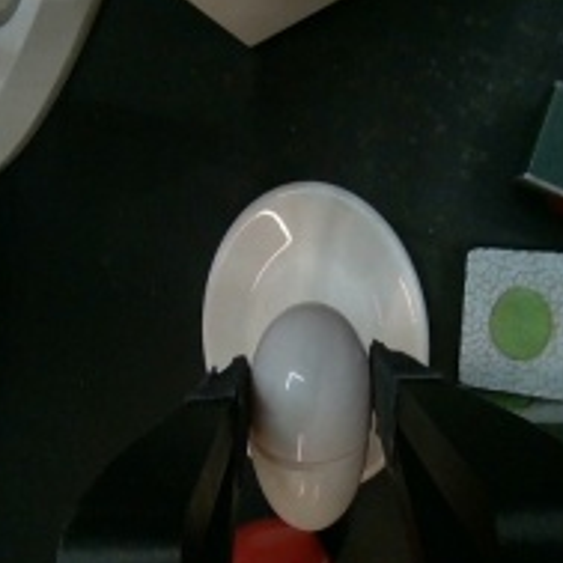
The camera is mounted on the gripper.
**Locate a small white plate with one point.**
<323, 272>

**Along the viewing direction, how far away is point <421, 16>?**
0.204 m

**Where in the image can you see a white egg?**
<314, 394>

